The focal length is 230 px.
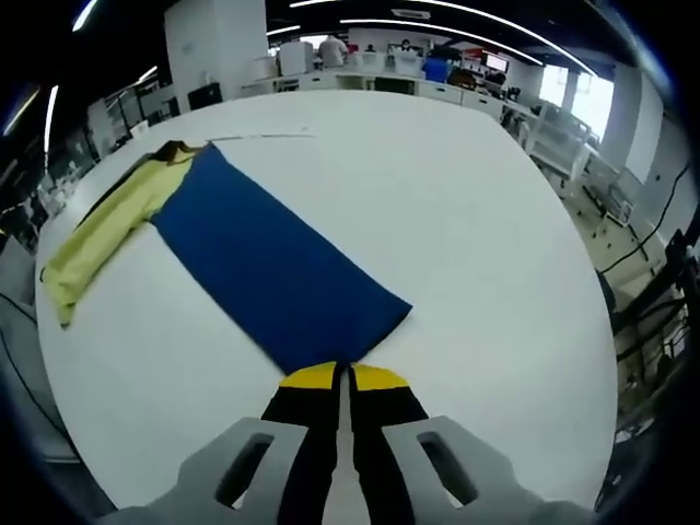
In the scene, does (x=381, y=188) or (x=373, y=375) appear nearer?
(x=373, y=375)

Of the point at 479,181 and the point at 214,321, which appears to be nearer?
the point at 214,321

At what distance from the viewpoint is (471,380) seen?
0.369ft

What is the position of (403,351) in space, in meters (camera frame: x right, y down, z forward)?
(0.034, 0.053, 0.129)

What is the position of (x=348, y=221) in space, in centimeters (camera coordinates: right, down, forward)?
(0.2, -3.7, 20.4)

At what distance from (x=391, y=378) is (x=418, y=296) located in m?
0.075

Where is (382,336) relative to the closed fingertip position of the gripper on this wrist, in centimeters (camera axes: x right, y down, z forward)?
(1.1, -1.1, 0.6)

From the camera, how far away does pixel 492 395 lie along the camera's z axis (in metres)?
0.104

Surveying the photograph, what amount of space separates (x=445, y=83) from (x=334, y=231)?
2.251 meters

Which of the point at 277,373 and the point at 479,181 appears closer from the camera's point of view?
the point at 277,373

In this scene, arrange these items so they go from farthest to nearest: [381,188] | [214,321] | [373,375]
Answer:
1. [381,188]
2. [214,321]
3. [373,375]

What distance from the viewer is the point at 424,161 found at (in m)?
0.286

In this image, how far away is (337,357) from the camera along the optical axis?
0.415 feet

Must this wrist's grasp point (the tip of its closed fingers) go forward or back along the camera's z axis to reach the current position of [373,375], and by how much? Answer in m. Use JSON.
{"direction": "back", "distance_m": 0.034}

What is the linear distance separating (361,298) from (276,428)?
0.105 m

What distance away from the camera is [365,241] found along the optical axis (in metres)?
0.188

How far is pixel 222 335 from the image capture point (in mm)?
136

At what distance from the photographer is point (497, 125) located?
510mm

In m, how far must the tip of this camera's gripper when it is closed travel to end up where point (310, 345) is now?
0.033

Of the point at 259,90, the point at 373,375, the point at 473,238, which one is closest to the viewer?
the point at 373,375

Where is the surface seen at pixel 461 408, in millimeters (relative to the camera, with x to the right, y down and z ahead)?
(67, 84, 102)

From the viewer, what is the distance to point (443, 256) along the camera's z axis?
0.175 meters

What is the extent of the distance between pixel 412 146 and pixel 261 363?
35.2 cm

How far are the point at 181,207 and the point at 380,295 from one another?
26.3 centimetres

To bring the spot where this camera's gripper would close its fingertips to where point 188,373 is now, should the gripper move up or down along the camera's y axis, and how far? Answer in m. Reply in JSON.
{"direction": "down", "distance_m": 0.019}

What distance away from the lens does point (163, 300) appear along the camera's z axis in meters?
0.152

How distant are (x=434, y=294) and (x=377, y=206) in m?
0.106
